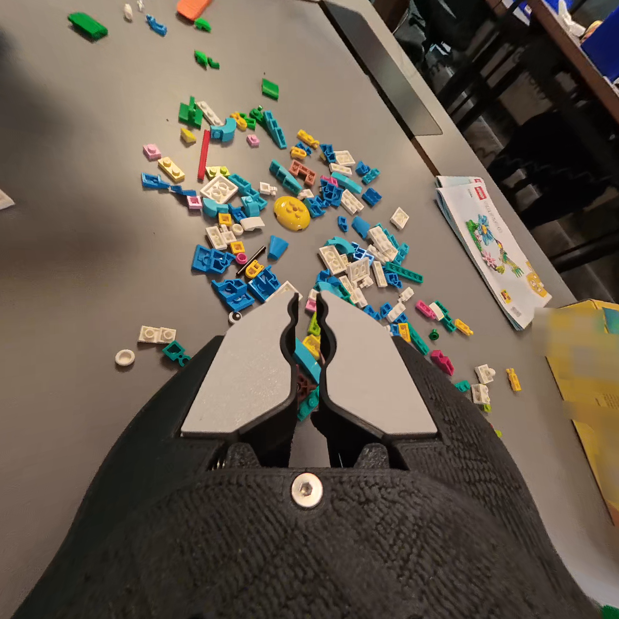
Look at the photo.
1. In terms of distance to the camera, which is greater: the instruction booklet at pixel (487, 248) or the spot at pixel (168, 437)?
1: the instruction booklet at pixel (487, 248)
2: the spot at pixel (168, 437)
1: the instruction booklet at pixel (487, 248)
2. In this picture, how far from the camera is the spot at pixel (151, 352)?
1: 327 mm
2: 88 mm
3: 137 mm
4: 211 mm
3: 137 mm
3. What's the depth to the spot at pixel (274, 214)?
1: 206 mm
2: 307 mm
1: 206 mm
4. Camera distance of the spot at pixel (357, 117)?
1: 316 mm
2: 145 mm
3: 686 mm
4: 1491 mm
1: 316 mm
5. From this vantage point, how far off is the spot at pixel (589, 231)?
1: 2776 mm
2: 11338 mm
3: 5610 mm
1: 2776 mm
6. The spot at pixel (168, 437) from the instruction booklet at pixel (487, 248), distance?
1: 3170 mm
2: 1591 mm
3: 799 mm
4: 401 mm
4: 401 mm
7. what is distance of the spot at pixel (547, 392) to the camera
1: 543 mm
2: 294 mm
2: 294 mm
